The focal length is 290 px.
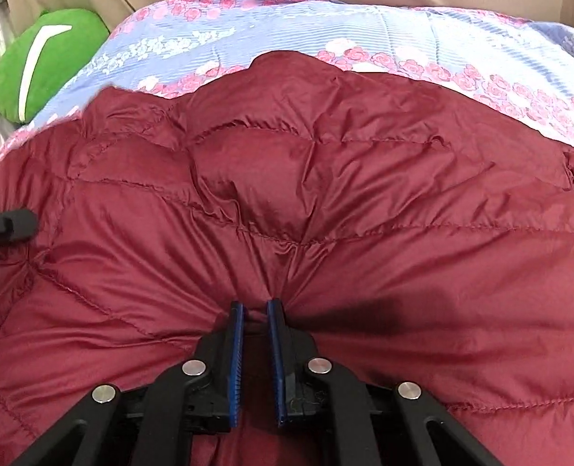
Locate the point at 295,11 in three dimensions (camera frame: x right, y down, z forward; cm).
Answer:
(2.3, -34.5, 35.5)

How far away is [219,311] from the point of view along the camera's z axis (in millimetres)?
114

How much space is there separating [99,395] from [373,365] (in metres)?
0.088

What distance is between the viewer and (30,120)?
46.7 centimetres

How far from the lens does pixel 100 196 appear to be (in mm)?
125

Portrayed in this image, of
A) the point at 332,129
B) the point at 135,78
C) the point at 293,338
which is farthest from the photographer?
the point at 135,78

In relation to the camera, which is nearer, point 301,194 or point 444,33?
point 301,194

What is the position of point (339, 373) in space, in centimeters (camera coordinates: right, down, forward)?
(1.6, 4.0, 7.5)

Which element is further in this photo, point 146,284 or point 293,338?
point 146,284

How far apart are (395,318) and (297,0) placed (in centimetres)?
54.8

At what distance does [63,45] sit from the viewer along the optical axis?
17.15 inches

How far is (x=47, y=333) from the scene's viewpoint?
0.091 m

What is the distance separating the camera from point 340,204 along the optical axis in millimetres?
118

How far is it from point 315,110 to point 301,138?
0.021 m

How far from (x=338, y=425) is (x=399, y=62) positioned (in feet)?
1.024

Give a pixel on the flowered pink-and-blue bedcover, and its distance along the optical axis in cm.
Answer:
[417, 36], 26.4 cm

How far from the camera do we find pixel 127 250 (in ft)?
0.380

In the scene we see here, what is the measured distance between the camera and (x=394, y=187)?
117mm
